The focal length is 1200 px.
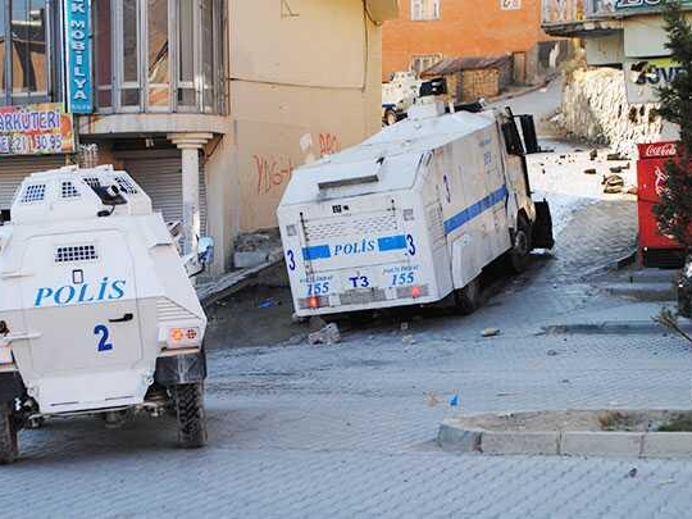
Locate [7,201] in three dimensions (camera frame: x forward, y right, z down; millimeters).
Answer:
(27621, -7813, -1329)

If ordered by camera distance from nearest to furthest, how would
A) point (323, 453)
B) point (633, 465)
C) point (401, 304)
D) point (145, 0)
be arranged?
point (633, 465) → point (323, 453) → point (401, 304) → point (145, 0)

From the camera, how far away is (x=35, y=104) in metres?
25.3

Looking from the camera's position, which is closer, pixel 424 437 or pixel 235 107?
pixel 424 437

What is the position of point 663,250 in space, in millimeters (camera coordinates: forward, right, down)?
(20085, 5279, -149)

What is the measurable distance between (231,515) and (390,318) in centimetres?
1267

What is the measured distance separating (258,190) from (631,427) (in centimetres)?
1881

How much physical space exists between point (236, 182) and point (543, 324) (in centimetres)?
1014

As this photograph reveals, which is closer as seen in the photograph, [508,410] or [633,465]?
[633,465]

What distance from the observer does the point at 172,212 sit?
26812 mm

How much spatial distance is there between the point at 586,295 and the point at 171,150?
1065 cm

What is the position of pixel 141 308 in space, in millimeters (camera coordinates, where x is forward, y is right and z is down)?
(9800, -1669, 398)

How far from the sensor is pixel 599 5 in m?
20.7

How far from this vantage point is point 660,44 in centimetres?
2002

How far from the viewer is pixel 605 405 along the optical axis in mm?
10875

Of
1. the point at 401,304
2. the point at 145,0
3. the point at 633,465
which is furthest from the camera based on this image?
the point at 145,0

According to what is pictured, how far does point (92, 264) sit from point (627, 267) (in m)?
13.7

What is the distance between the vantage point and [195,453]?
33.3 feet

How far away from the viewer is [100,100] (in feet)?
81.4

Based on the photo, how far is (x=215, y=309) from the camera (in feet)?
76.1

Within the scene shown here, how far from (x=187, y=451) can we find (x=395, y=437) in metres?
1.77

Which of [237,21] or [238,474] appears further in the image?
[237,21]

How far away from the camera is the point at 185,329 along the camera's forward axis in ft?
32.5
